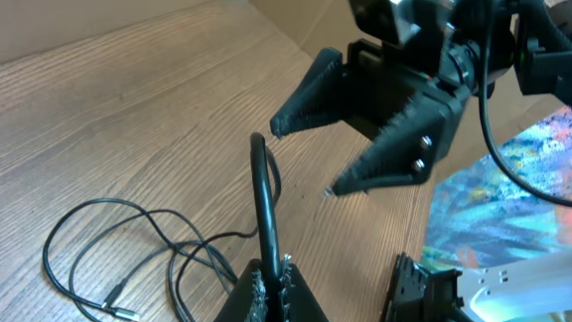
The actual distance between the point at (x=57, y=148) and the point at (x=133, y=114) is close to 13.2 cm.
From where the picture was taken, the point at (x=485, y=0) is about 23.5 cm away.
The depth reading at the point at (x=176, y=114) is 59.6 cm.
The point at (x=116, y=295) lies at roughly 39.0 cm from the camera.
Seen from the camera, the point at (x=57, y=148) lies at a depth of 45.2 cm.
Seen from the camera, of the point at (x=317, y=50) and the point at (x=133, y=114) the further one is the point at (x=317, y=50).
